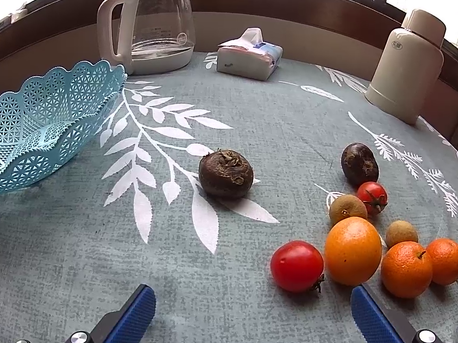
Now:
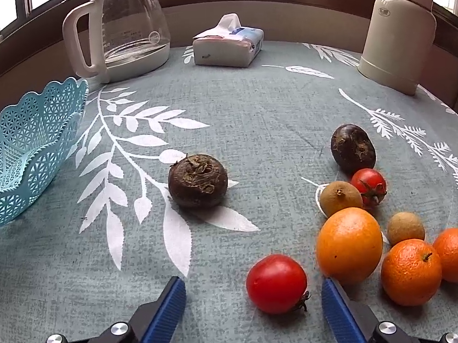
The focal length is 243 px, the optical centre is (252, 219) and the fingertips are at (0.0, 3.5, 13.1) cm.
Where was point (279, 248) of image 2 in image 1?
[295, 240]
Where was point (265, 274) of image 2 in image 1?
[289, 256]
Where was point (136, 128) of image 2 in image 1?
[162, 120]
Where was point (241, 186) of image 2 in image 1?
[262, 184]
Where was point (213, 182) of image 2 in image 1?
[242, 176]
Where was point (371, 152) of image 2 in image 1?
[375, 169]
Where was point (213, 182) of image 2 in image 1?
[243, 175]
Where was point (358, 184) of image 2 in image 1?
[364, 194]
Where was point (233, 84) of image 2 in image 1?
[254, 94]
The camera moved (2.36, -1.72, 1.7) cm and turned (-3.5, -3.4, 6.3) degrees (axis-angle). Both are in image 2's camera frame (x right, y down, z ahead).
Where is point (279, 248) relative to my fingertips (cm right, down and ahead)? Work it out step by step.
Same point in image 1: (295, 240)
Lens distortion: small
With the camera's turn undone = (295, 240) rotated by (3.5, 3.4, -6.3) degrees = (311, 220)
Shift in x = 311 - 279 = 32 px
Pixels from centre = 311 - 252 = 59 px
Depth = (focal length * move right - pixels from centre * move ahead) / shift = (243 * 2.36 - 59 * 1.7) / 32 = (573.48 - 100.3) / 32 = 473.18 / 32 = 14.8 cm
Right of the camera = (x - centre x) * depth / focal length = (279 - 252) * 14.8 / 243 = 1.6 cm
Down from the camera = (y - centre y) * depth / focal length = (248 - 219) * 14.8 / 243 = 1.8 cm
Offset = (right, down, depth) - fingertips = (1.6, 1.8, 14.8) - (0.0, 3.5, 13.1) = (1.6, -1.7, 1.7) cm
Between the fingers? no
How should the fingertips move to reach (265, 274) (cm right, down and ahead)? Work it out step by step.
Same point in image 1: (289, 256)
Lens distortion: small
With the camera's turn undone = (289, 256) rotated by (3.5, 3.4, -6.3) degrees = (307, 236)
Shift in x = 307 - 265 = 42 px
Pixels from centre = 307 - 252 = 55 px
Depth = (focal length * move right - pixels from centre * move ahead) / shift = (243 * 2.36 - 55 * 1.7) / 42 = (573.48 - 93.5) / 42 = 479.98 / 42 = 11.4 cm
Right of the camera = (x - centre x) * depth / focal length = (265 - 252) * 11.4 / 243 = 0.6 cm
Down from the camera = (y - centre y) * depth / focal length = (274 - 219) * 11.4 / 243 = 2.6 cm
Offset = (right, down, depth) - fingertips = (0.6, 2.6, 11.4) - (0.0, 3.5, 13.1) = (0.6, -0.9, -1.7) cm
Between the fingers? maybe
